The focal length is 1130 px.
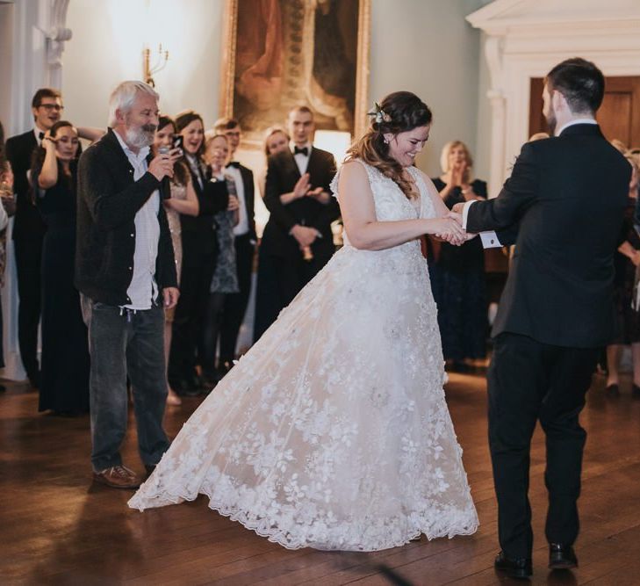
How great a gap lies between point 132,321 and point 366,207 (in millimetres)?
1206

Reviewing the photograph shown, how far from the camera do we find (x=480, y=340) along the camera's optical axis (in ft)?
26.7

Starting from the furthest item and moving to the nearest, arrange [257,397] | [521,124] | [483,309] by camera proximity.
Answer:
[521,124] > [483,309] > [257,397]

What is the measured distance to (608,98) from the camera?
9344 mm

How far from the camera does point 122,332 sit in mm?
4531

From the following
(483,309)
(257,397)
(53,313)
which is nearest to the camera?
(257,397)

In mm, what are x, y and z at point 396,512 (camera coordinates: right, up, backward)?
(263, -757, -3889)

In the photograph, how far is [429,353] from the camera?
4035mm

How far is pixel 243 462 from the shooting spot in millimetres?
4070

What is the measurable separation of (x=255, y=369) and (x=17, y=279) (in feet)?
10.9

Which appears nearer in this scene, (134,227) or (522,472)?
(522,472)

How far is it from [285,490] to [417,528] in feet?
1.57

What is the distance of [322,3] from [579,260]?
5990mm

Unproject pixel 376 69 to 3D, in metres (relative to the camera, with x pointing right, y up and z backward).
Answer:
(0.47, 1.85, -9.38)

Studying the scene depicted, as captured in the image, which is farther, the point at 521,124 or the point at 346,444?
the point at 521,124

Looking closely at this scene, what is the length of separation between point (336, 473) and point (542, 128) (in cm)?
635

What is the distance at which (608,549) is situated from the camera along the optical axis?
392 centimetres

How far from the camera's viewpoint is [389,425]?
3.93 m

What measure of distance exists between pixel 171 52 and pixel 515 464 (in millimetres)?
5223

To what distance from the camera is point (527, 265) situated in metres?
3.43

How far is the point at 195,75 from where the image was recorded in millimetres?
8117

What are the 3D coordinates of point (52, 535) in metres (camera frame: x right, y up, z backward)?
(-0.92, -0.84, -3.89)

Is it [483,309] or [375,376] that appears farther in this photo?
[483,309]
